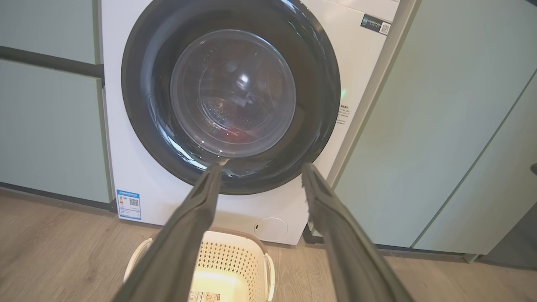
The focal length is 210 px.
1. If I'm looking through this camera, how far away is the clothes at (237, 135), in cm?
56
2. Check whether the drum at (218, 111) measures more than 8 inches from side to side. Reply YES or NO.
YES
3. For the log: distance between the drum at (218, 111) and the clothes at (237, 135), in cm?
8
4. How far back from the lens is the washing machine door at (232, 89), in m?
0.52
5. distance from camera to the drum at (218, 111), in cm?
54
